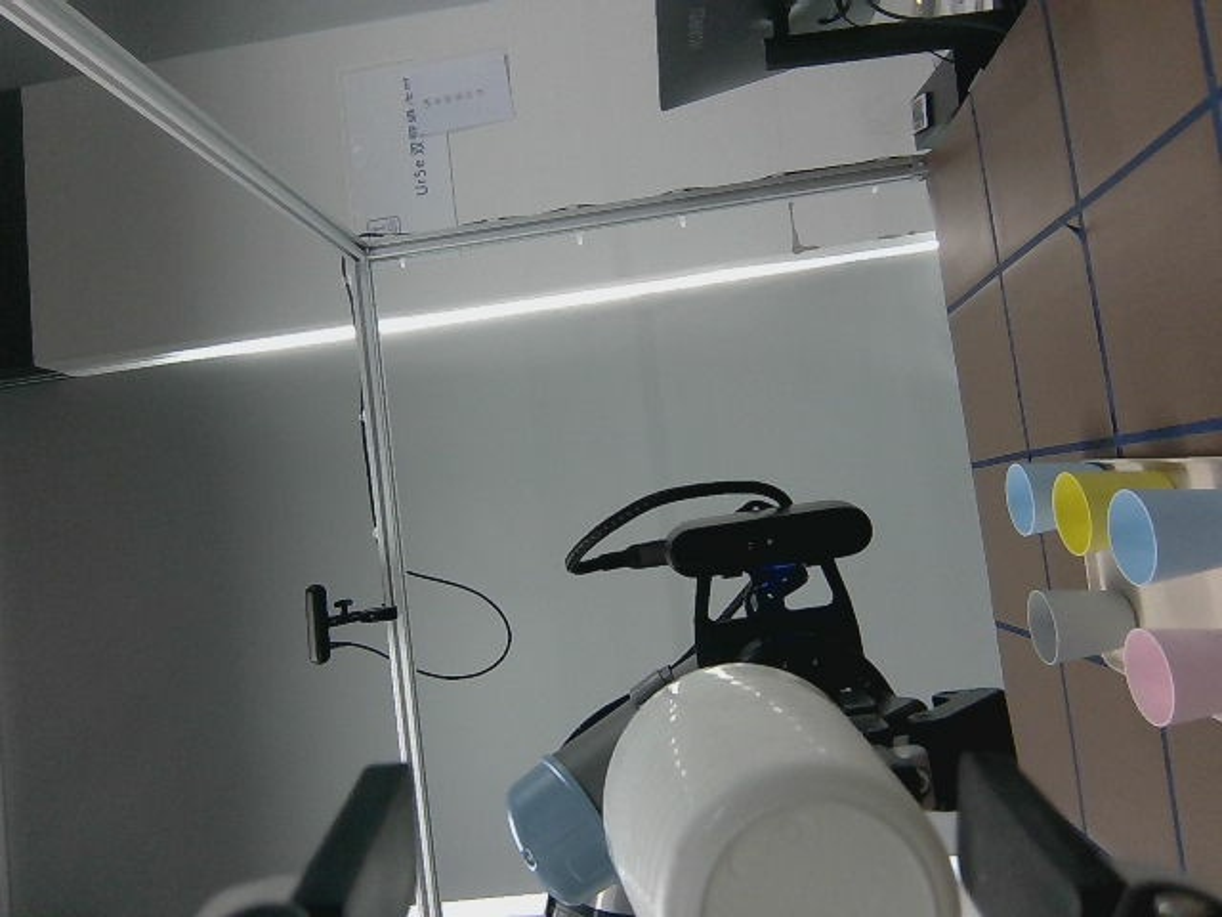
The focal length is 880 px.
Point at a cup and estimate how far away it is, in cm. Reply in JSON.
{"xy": [1072, 621], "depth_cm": 87.6}
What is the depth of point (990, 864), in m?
0.13
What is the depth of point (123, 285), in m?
2.55
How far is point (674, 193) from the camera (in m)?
1.39
